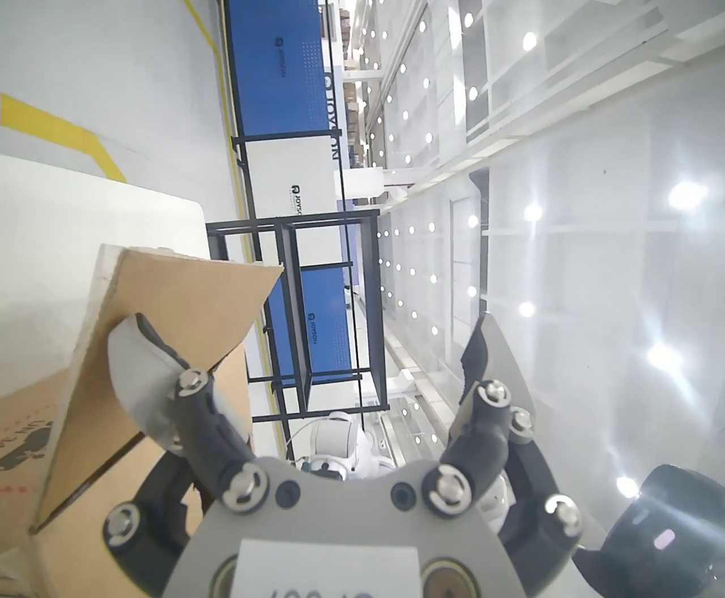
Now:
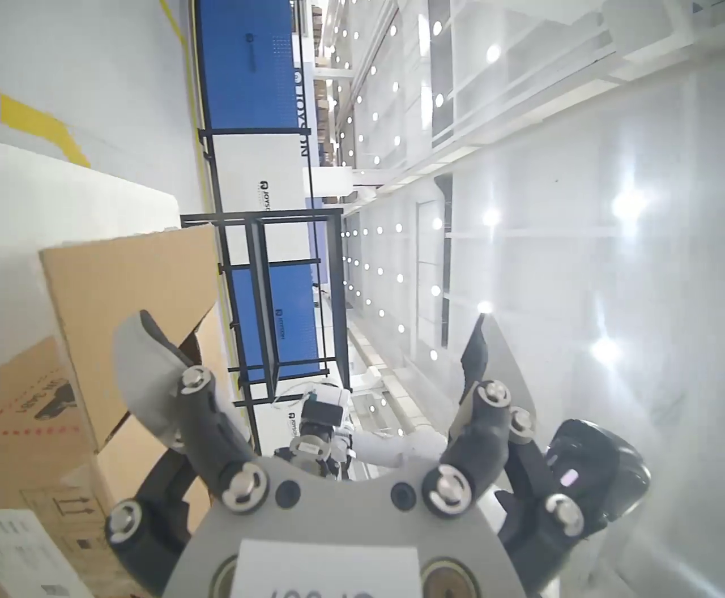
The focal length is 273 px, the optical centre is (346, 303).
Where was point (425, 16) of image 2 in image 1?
[455, 9]
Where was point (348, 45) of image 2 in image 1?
[377, 45]
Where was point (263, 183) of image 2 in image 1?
[294, 188]
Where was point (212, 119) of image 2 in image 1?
[244, 126]
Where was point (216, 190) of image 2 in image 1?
[249, 197]
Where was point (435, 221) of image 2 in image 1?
[470, 218]
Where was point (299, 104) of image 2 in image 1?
[329, 108]
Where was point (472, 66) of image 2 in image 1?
[507, 56]
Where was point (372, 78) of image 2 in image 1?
[402, 76]
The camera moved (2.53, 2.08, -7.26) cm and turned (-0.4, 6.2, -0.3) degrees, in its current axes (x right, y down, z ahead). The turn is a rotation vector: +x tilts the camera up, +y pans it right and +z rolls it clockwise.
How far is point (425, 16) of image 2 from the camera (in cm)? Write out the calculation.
In image 1: (455, 9)
Lens distortion: too large to triangulate
Estimated depth ≈ 406.7 cm
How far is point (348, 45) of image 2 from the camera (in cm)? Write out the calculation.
In image 1: (377, 45)
Lens distortion: too large to triangulate
Estimated depth ≈ 476.0 cm
